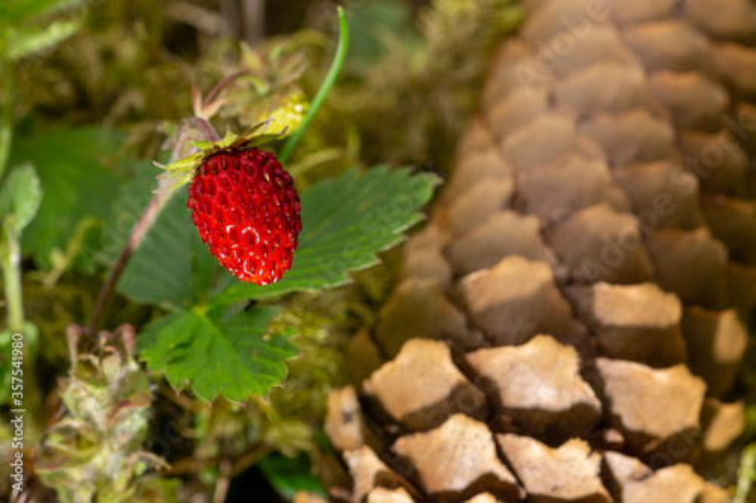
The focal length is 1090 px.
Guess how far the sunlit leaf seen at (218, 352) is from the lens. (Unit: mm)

around 115 millimetres

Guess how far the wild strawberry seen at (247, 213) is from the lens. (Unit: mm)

around 106 millimetres

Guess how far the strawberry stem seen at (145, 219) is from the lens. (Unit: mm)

around 116 millimetres

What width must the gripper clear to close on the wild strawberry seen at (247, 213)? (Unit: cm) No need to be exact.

around 1 centimetre

